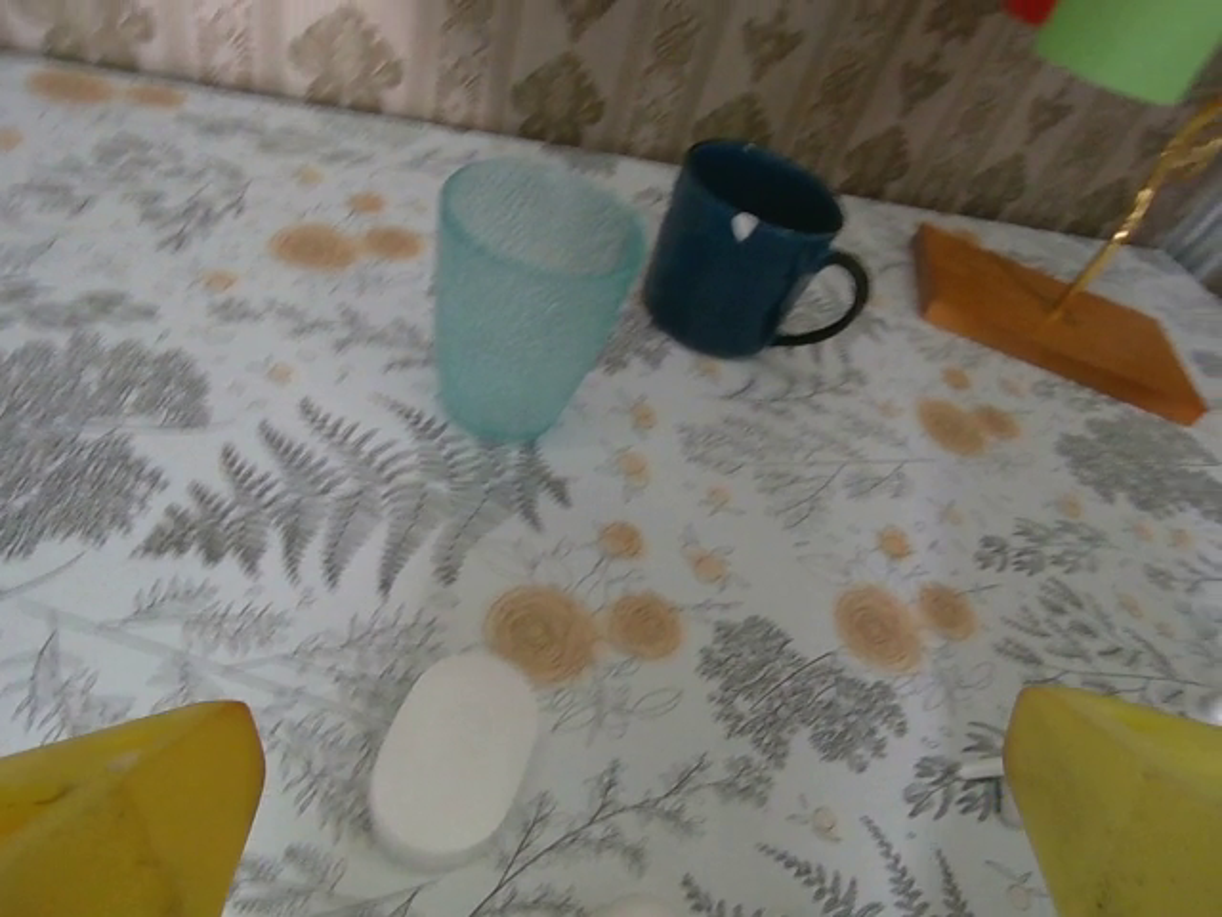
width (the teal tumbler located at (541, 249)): 6.8 centimetres
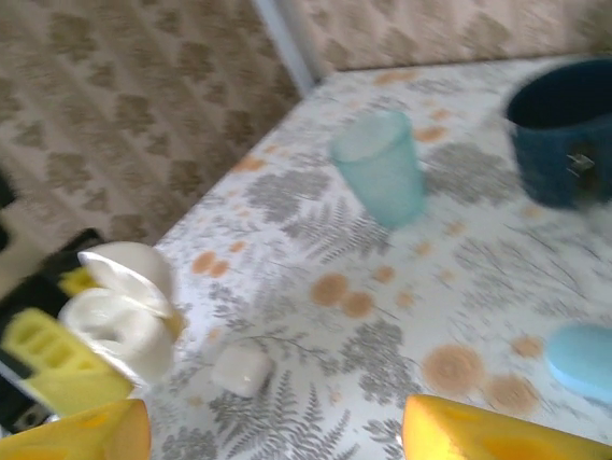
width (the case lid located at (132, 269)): 2.0 centimetres
